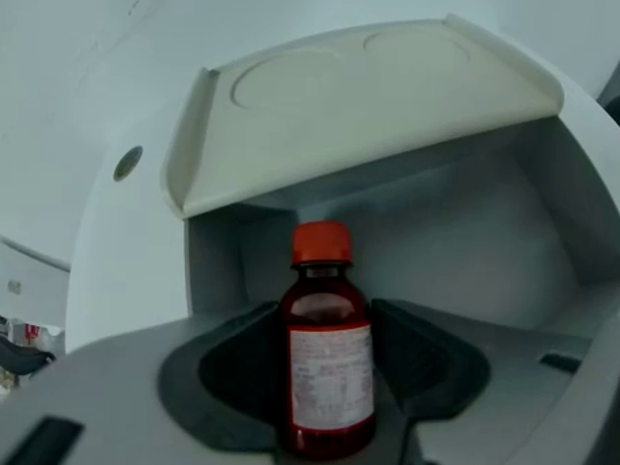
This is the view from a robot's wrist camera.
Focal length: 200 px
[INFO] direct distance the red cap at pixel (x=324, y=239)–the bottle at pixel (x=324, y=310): 1.3 inches
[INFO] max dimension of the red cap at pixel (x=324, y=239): 1.1 inches
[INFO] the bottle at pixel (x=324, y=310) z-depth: 3.2 inches
